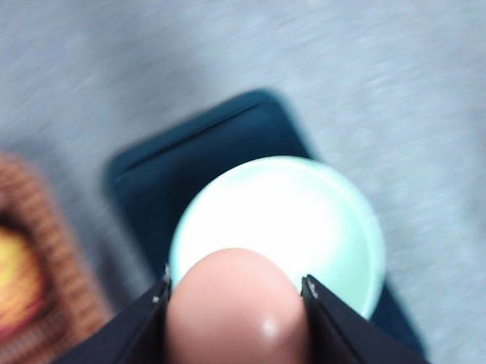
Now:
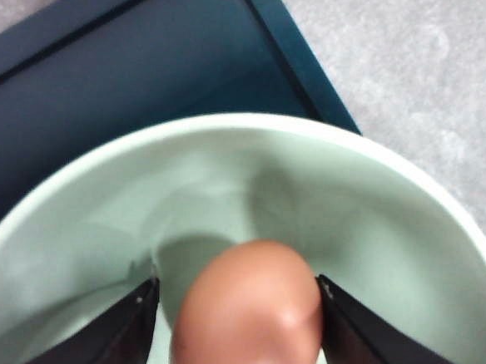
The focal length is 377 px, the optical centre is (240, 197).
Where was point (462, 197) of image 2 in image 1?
[371, 210]
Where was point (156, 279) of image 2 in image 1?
on the gripper
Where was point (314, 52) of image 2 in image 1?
[304, 144]
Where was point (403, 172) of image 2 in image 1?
[328, 181]
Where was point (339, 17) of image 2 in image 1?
[315, 130]
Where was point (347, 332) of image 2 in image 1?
on the gripper
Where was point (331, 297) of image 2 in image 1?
on the gripper
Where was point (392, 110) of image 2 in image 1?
[338, 169]
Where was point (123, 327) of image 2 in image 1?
on the gripper
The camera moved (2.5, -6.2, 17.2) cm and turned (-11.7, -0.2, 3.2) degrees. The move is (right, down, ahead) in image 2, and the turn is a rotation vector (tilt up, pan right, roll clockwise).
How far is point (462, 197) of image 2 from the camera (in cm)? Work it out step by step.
In image 1: (371, 210)
Lens distortion: small
Corrected for the turn = (371, 210) rotated by (11.7, 0.2, -3.2) degrees = (373, 125)
Parallax in x = 373 − 462 = -89 px
Pixels from centre = 373 − 240 = 133 px
Depth = (focal length × move right − pixels from centre × move ahead) ÷ parallax = (377 × 2.5 − 133 × 17.2) ÷ (-89) = (942.5 − 2287.6) ÷ (-89) = -1345.1 ÷ (-89) = 15.1 cm
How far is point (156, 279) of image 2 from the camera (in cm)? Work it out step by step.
In image 1: it moves with the camera, so can't triangulate
Depth ≈ 12.3 cm
